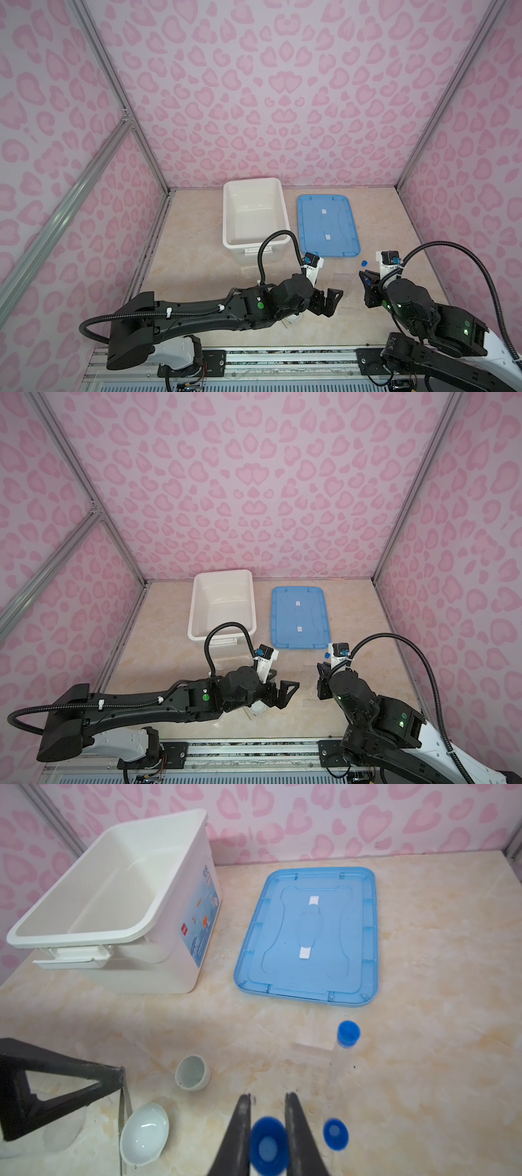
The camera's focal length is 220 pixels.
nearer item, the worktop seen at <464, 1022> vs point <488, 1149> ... Point <488, 1149>
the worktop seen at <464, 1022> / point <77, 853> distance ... 109.9 cm
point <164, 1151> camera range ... 29.4 cm
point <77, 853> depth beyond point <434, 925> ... 35.9 cm
